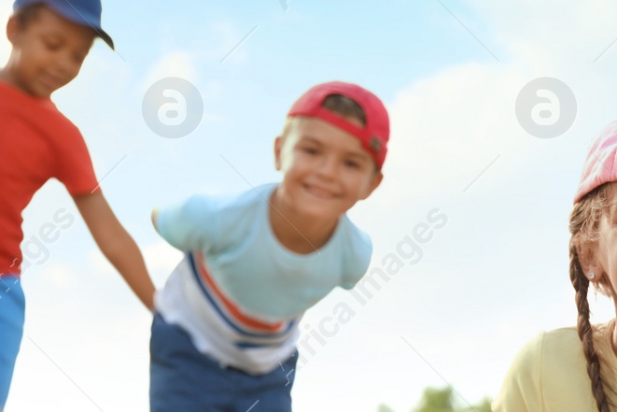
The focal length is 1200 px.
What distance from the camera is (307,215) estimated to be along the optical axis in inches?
92.9

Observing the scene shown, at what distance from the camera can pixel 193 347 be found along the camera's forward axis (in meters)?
2.55

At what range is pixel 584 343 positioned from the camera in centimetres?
161

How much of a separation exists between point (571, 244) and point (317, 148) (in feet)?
2.29

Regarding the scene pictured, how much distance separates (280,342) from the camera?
2.56 meters

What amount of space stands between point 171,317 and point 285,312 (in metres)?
0.26

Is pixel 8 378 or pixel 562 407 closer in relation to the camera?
pixel 562 407

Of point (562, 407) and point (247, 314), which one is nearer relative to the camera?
point (562, 407)

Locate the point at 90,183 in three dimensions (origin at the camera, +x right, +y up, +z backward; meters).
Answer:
(-0.41, 0.04, -2.29)

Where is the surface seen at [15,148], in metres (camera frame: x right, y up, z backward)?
(-0.53, 0.10, -2.21)

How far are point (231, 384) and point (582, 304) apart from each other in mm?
1054

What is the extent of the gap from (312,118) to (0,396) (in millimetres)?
779

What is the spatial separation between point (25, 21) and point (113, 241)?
443mm

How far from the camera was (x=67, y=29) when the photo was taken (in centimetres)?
218

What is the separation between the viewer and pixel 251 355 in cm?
253

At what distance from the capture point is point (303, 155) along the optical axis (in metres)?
2.30

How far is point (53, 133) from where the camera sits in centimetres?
224

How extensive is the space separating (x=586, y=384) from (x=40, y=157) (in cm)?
112

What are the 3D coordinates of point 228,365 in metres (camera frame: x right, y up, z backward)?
(-0.17, -0.34, -2.55)

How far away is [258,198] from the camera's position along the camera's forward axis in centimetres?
246

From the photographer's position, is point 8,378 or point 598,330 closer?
point 598,330
